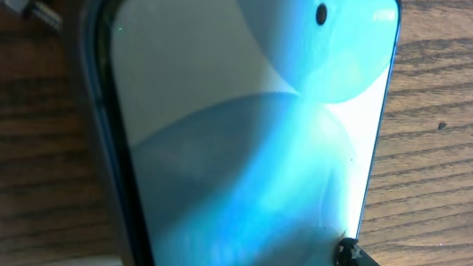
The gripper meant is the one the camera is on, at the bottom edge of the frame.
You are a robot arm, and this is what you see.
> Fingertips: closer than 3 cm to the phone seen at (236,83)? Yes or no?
no
